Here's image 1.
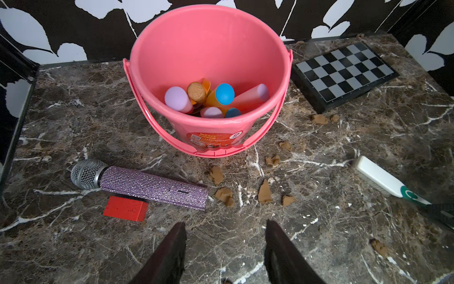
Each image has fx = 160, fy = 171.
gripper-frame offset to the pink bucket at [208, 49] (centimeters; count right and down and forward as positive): (-2.6, -9.2, +27.4)
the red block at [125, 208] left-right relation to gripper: left
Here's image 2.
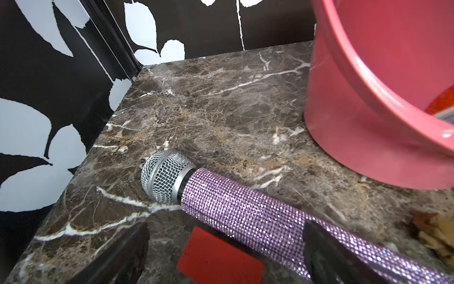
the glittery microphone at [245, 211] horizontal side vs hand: right
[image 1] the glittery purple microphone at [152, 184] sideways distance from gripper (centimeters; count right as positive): -12.0
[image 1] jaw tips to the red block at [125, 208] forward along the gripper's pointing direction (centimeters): 12.3
